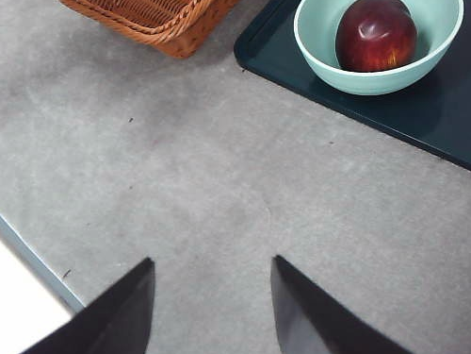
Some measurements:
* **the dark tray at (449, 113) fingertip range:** 11.1 inches
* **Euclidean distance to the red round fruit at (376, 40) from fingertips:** 10.2 inches
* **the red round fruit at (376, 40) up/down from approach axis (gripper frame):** 1.8 inches up
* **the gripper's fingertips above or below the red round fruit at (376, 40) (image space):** below
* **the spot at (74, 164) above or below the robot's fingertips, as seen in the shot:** above
